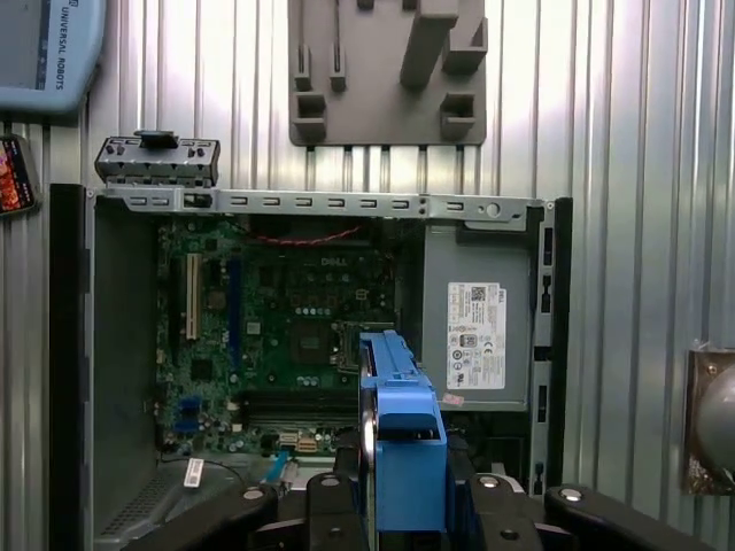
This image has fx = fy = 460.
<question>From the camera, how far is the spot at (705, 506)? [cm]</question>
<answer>~50.1 cm</answer>
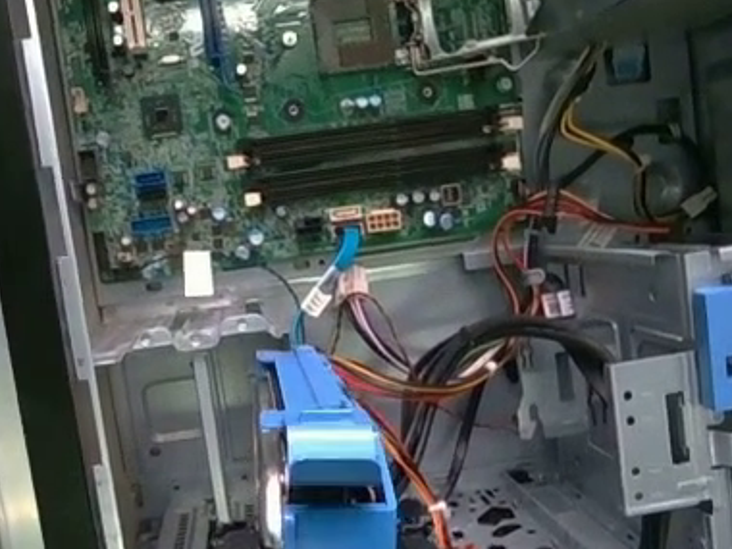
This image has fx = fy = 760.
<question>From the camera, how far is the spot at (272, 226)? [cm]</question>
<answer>~42.5 cm</answer>
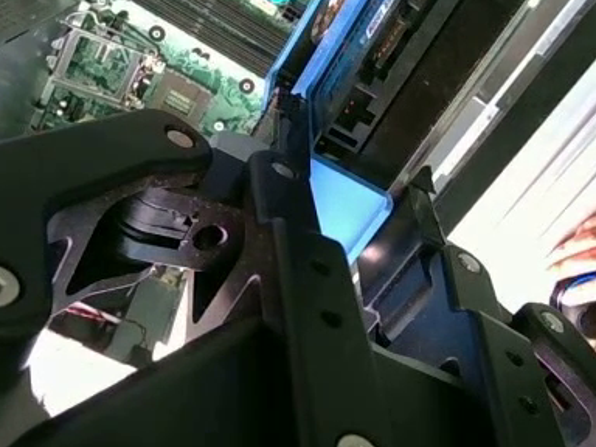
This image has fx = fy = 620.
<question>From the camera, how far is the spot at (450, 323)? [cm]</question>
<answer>~11.0 cm</answer>
